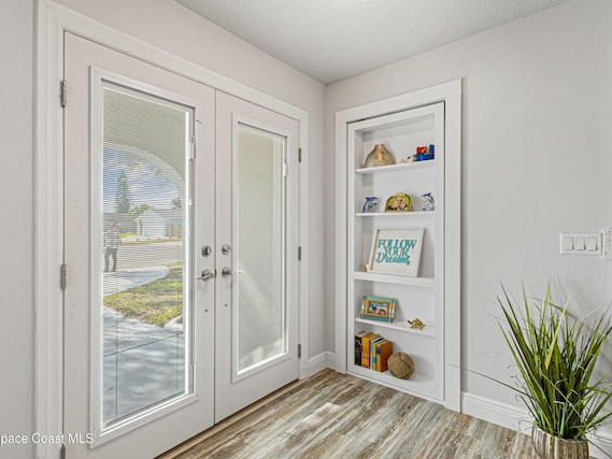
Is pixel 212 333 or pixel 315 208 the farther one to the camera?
pixel 315 208

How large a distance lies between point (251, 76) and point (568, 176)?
6.76ft

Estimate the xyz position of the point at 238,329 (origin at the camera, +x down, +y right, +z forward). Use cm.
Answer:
(68, -46, 226)

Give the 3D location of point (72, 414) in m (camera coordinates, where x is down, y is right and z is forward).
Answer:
(0.82, -1.04, 1.46)

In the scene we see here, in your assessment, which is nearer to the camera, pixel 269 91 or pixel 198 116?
pixel 198 116

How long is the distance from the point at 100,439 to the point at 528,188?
8.78ft

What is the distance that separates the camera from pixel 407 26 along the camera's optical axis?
2153 mm

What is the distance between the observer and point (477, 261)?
228cm

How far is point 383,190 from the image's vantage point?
291cm

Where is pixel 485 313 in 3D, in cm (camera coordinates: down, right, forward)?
(55, 117, 225)

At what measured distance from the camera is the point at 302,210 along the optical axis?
2.78 metres

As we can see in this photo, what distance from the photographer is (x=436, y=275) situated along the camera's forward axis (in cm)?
244

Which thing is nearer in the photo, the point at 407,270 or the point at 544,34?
the point at 544,34

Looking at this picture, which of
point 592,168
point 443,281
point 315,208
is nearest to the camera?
point 592,168

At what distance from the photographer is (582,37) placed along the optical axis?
1.94 m

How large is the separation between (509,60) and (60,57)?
247 cm

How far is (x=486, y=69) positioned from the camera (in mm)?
2244

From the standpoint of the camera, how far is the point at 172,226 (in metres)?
1.87

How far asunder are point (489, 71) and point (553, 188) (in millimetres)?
853

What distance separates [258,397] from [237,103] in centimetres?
204

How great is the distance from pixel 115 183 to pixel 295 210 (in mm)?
1387

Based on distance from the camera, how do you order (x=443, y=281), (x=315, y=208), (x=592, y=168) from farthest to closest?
(x=315, y=208) > (x=443, y=281) > (x=592, y=168)

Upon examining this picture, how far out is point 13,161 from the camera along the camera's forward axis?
1.32m
